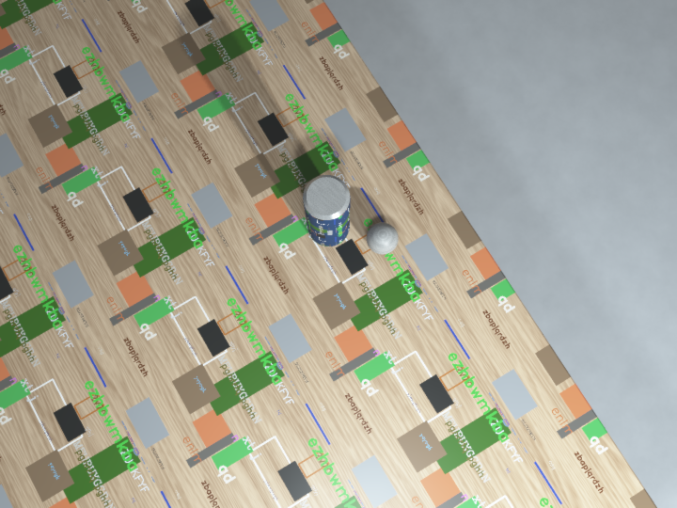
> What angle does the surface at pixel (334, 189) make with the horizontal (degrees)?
0°
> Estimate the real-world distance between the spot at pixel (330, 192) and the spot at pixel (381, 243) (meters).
0.119 m
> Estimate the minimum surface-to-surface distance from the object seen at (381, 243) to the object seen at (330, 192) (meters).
0.023 m
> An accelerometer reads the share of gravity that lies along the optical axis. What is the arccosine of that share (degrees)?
13°
